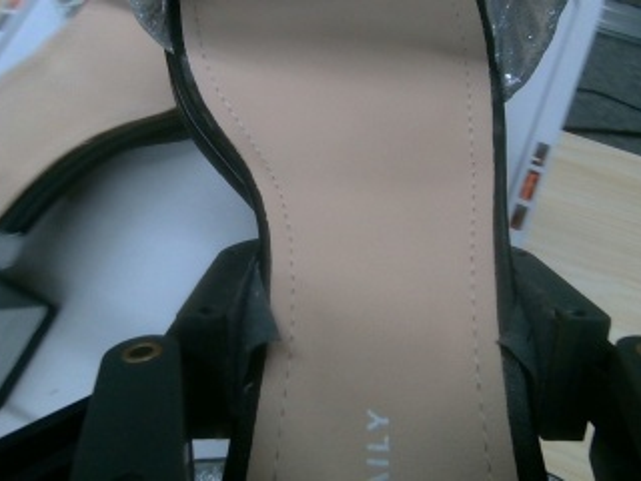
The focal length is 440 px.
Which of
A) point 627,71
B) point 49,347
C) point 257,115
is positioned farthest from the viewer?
point 627,71

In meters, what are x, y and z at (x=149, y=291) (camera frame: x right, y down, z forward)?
(-0.064, 0.019, 0.163)

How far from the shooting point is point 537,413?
71 mm

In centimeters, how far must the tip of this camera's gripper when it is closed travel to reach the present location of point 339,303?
3.5

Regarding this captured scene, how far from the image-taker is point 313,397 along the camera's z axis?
0.241ft

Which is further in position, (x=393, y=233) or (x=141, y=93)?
(x=141, y=93)

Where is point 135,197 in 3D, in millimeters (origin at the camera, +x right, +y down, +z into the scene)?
(-72, -17, 171)

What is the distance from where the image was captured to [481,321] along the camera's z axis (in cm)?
7.7

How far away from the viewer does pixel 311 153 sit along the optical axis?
0.285ft

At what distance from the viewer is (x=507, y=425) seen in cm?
7.1

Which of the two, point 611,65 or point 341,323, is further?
point 611,65

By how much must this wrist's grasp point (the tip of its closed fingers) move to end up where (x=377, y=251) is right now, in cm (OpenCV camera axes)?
(-0.1, -0.4, -3.1)

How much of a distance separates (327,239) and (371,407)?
0.031 m

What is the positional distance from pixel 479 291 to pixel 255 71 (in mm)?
63

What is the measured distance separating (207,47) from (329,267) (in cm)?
5.3

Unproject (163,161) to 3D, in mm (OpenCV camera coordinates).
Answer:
(-62, -31, 174)

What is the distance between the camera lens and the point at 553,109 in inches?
6.63

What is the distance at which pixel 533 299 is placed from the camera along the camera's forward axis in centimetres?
7.4

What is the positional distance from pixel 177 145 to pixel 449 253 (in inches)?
5.19

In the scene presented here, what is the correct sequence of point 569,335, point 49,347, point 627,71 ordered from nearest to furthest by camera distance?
point 569,335, point 49,347, point 627,71

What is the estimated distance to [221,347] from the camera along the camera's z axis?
2.65 inches

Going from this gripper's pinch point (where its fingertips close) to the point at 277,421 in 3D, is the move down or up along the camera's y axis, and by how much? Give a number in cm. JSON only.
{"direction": "down", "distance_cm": 2.3}

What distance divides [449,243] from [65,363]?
0.147 meters

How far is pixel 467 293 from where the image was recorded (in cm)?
7.9

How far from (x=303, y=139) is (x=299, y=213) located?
16mm

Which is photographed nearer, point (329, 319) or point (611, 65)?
point (329, 319)

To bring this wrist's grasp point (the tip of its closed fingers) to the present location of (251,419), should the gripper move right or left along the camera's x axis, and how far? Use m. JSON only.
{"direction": "left", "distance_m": 0.023}
